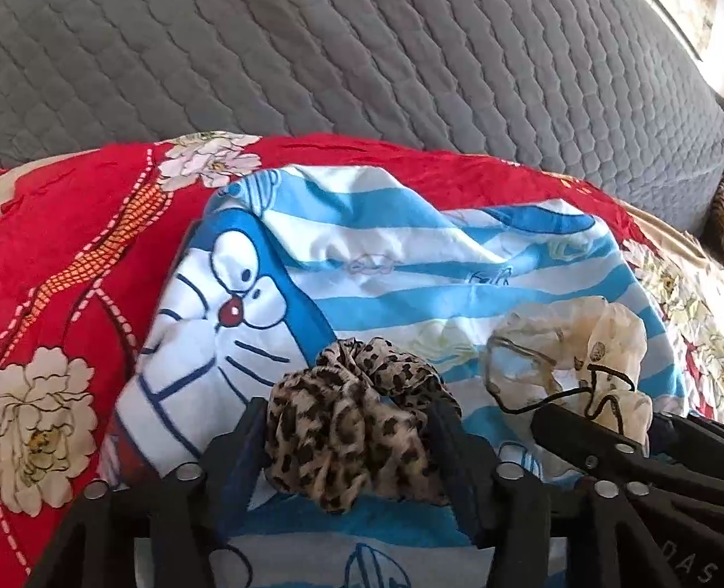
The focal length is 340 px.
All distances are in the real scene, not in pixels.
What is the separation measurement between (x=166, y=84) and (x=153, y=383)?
40.9cm

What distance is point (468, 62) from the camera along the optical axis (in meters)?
0.389

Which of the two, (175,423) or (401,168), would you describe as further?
(401,168)

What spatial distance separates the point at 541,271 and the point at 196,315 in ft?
0.757

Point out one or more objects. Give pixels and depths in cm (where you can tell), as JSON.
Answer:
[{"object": "leopard-print scrunchie", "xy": [352, 428], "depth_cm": 9.5}, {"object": "blue-and-white striped Doraemon cloth", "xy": [358, 247], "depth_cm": 19.2}, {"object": "grey quilted cover", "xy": [358, 39], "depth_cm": 34.5}, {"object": "beige scrunchie", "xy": [568, 353], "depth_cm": 12.9}, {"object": "red floral bedspread", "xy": [29, 281]}]

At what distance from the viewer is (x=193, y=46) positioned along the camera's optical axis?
0.967ft

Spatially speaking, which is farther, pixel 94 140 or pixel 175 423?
pixel 94 140

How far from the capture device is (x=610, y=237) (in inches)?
8.18

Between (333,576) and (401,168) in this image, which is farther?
(401,168)

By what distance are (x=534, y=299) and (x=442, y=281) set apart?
74 mm

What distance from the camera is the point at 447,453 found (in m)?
0.086

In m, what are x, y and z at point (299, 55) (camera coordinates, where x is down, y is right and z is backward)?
(-0.299, -0.075, -0.342)

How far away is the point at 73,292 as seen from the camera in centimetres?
15.1

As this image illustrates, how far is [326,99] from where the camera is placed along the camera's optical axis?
38.9 centimetres

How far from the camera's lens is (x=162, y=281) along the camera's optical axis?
175mm

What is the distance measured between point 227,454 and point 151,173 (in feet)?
0.902

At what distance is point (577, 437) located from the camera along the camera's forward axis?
4.11 inches

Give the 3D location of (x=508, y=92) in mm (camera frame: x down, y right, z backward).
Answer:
(-317, 227, -426)
